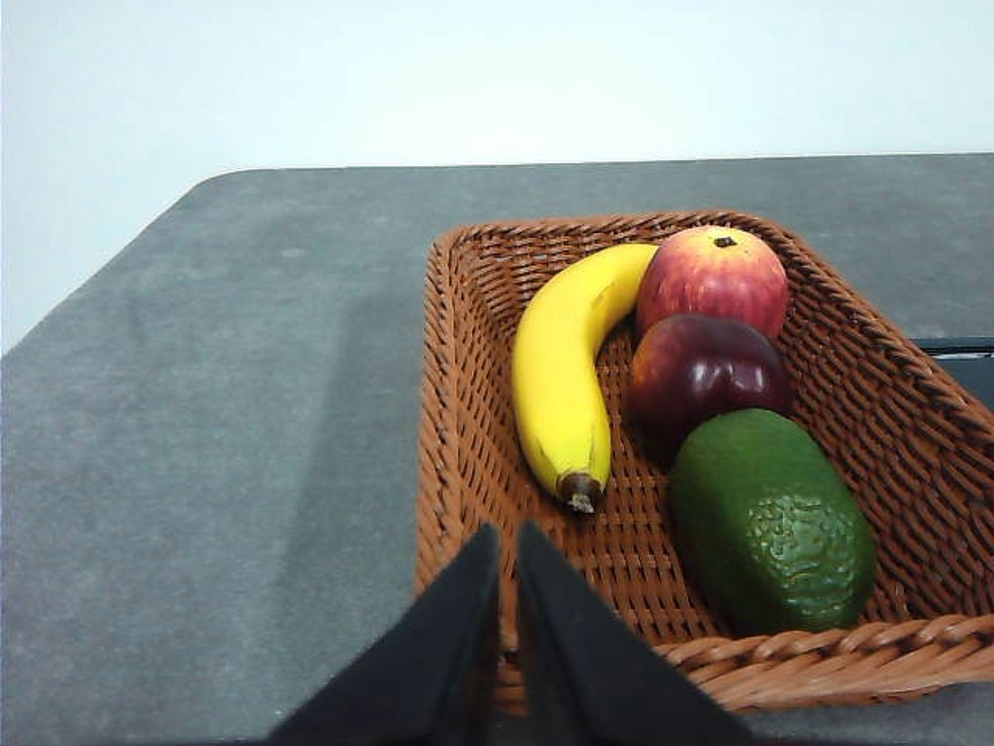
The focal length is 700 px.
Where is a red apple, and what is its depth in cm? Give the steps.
Pixel: (716, 271)
Edges: (642, 280), (787, 282)
Apparent size = sqrt((787 - 642)^2 + (282 - 280)^2) = 145 px
Real size ≈ 6.6 cm
Depth = focal length * real size / apparent size = 700 * 6.6 / 145 = 31.9 cm
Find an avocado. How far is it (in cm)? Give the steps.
Pixel: (774, 536)
Edges: (692, 576), (843, 483)
Apparent size = sqrt((843 - 692)^2 + (576 - 483)^2) = 177 px
Real size ≈ 5.8 cm
Depth = focal length * real size / apparent size = 700 * 5.8 / 177 = 22.9 cm
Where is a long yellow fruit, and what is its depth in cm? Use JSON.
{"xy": [561, 412], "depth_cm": 27.3}
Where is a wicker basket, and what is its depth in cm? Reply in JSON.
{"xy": [906, 435], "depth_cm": 26.9}
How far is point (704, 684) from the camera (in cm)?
15.8
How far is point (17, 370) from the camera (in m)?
0.386
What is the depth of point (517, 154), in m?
0.681
